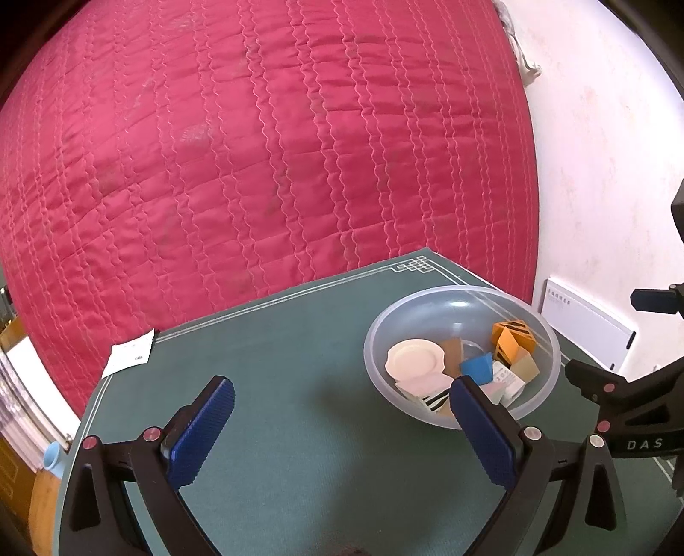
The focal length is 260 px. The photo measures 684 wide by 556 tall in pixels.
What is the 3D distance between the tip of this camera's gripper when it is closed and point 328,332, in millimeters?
251

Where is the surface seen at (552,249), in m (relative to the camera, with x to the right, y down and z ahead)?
(0.706, -0.172, 0.676)

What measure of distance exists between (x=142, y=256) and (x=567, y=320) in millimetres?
1235

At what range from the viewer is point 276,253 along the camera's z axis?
0.508 meters

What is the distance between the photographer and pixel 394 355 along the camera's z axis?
11.01 inches

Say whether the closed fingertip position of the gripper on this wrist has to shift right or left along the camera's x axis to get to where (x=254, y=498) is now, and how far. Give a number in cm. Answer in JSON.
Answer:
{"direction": "left", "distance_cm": 8.1}

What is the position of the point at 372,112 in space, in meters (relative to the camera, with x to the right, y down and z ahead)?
(0.058, -0.383, 0.437)

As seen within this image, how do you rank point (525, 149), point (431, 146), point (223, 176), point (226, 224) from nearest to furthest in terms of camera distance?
point (223, 176) < point (226, 224) < point (431, 146) < point (525, 149)

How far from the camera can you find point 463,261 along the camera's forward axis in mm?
632

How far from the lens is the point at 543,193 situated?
62.4 cm

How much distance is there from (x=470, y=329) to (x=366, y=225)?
31.7cm

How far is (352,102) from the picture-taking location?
0.417 meters

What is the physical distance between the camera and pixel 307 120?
1.352ft

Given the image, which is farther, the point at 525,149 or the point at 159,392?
the point at 525,149

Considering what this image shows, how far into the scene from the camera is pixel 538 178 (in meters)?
0.616

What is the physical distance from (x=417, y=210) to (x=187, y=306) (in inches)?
21.33

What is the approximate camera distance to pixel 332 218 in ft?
1.678

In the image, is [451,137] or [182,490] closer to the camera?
[182,490]

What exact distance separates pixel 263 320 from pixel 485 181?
0.621 metres

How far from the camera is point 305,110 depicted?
15.84 inches

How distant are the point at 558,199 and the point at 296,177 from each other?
78.1cm

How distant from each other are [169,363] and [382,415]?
367 mm

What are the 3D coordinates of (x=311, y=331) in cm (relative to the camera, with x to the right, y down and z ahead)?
(-5.0, 4.6, 39.1)

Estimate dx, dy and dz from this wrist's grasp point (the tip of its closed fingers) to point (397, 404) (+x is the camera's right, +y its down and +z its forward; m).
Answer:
(0.047, 0.056, 0.084)

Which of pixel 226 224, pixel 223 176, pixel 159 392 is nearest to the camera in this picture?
pixel 159 392

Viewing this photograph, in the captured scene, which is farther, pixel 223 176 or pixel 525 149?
pixel 525 149

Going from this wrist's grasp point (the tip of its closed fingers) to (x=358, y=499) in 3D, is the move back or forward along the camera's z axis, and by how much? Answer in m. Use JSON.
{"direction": "forward", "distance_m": 0.040}
